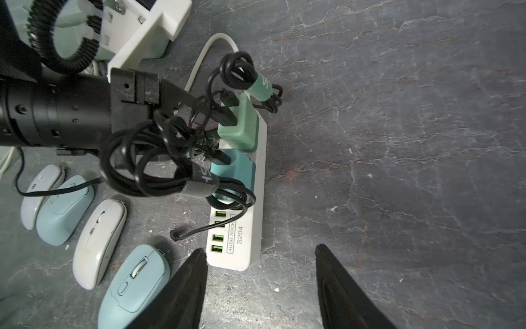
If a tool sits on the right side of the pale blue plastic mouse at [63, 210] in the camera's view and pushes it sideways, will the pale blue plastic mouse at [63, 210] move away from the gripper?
Yes
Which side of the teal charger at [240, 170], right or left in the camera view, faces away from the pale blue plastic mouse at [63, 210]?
Right
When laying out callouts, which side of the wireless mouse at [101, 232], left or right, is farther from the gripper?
Left
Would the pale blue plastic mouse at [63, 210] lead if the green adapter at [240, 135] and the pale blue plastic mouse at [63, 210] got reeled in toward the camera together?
No
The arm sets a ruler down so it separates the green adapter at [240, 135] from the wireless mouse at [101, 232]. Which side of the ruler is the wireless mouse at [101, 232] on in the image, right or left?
Left
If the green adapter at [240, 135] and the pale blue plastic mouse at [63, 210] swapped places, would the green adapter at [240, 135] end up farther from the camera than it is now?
Yes
